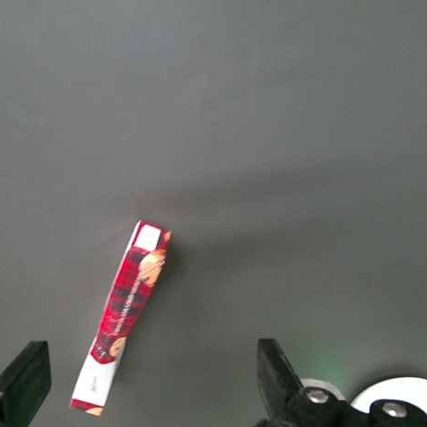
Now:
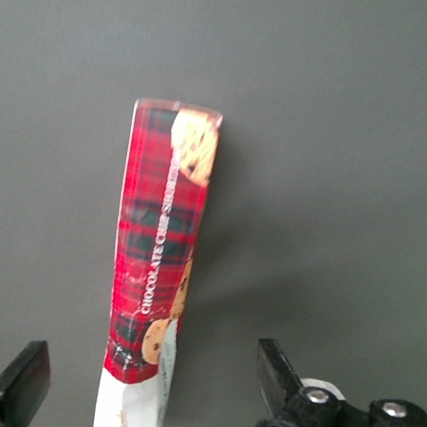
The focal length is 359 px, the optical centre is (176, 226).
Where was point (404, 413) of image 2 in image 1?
on the gripper
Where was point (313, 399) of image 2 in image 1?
on the gripper
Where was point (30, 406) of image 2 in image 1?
on the gripper
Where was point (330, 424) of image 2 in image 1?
on the gripper
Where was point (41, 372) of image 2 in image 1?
on the gripper
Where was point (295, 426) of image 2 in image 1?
on the gripper
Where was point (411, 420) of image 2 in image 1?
on the gripper
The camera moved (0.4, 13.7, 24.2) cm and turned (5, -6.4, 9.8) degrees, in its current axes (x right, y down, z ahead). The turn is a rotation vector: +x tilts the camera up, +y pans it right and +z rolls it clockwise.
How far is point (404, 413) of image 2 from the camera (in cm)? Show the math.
Match in image 1: it moves with the camera, so can't triangulate
Depth by eye ~ 9.2 cm
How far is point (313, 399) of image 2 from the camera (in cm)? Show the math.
Match in image 1: it moves with the camera, so can't triangulate
Depth by eye ~ 10.0 cm
